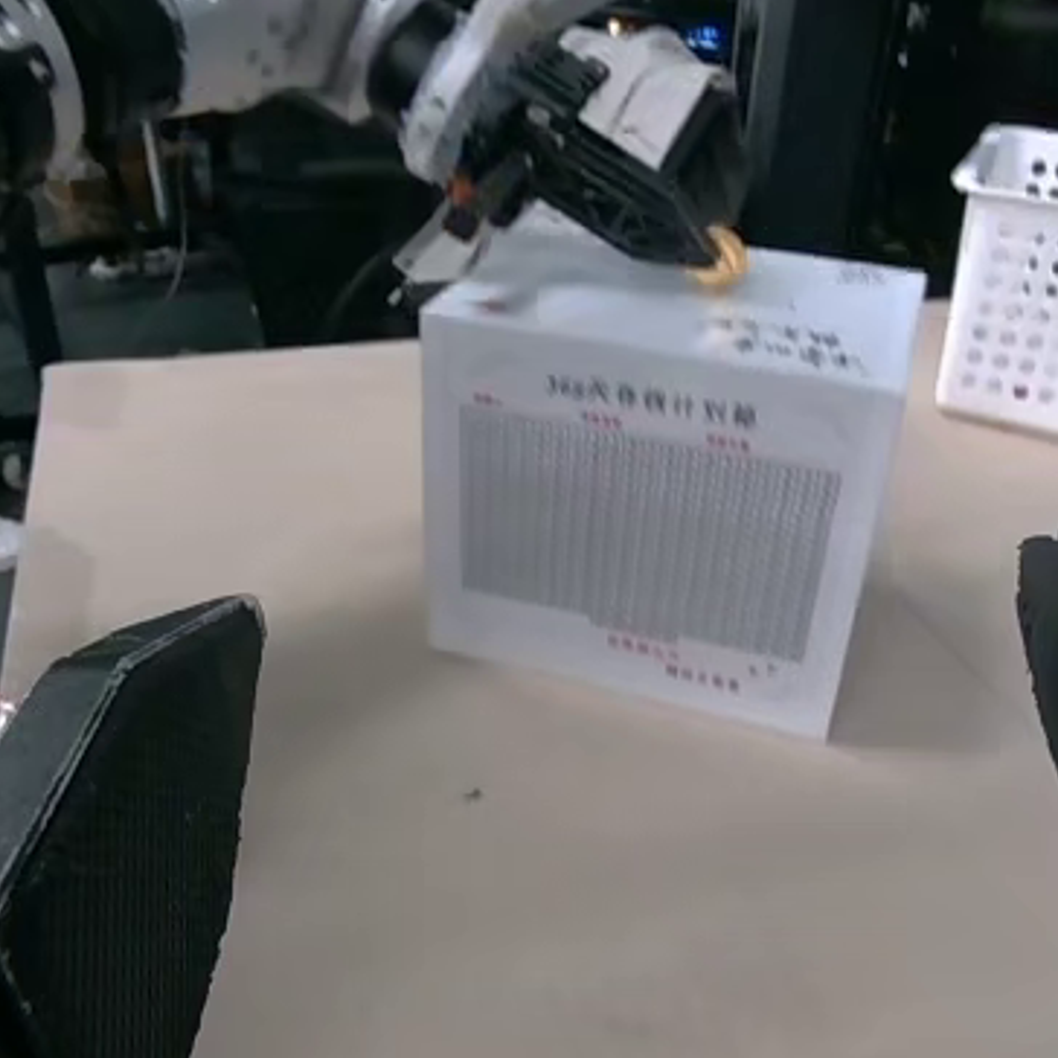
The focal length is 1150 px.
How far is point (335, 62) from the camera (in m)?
0.41
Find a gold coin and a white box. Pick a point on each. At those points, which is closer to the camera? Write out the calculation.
Gold coin: at (731, 254), depth ≈ 43.0 cm
White box: at (661, 451), depth ≈ 38.9 cm
Compare the depths: 38.9 < 43.0
Answer: white box
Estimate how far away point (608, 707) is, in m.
0.45
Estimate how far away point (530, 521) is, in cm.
42.3
